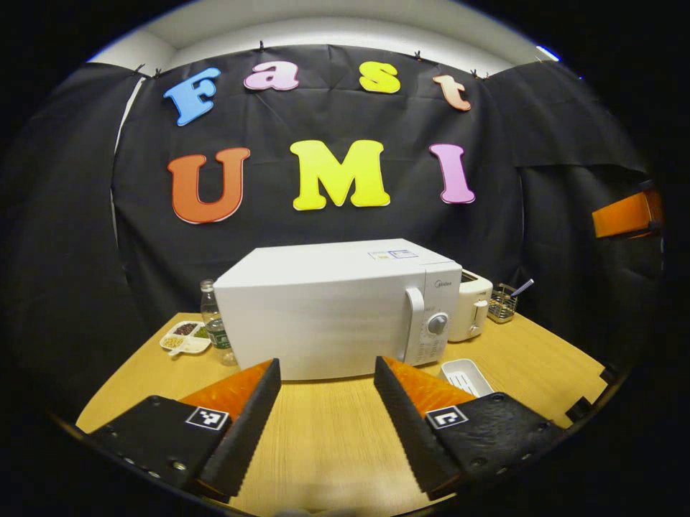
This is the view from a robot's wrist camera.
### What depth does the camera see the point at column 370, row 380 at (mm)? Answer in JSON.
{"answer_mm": 369}

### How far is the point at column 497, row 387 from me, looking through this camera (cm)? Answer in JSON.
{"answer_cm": 29.3}

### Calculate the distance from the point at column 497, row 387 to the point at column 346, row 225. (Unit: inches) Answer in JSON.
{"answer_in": 27.3}

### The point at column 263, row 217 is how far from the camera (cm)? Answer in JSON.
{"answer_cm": 70.9}

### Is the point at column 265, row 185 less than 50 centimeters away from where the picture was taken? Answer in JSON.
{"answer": false}

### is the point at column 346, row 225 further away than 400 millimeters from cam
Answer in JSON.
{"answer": true}

